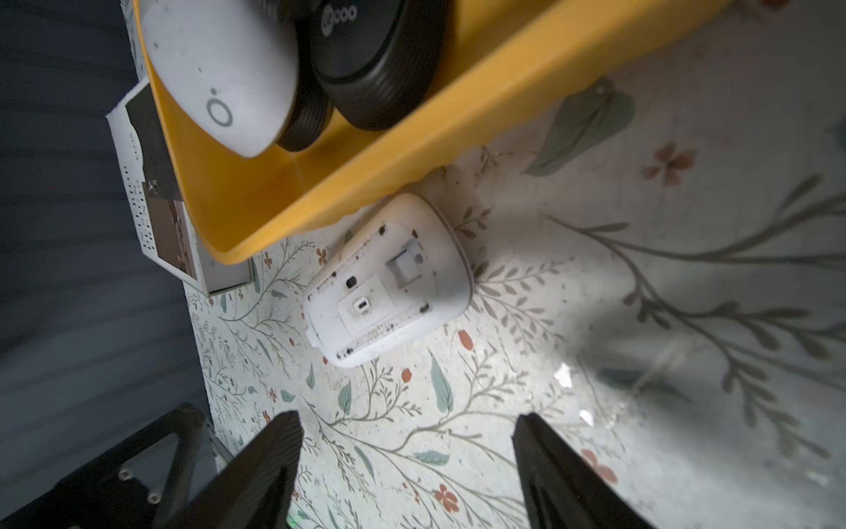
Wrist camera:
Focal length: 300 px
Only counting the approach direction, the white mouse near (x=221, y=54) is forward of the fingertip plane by 7.0 cm.
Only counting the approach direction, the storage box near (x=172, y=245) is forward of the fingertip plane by 21.5 cm.
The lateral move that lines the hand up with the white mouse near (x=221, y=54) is 7.2 cm to the left.
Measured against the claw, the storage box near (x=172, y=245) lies left.
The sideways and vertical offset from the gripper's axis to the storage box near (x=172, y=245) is 24.8 cm to the left and 3.7 cm down.
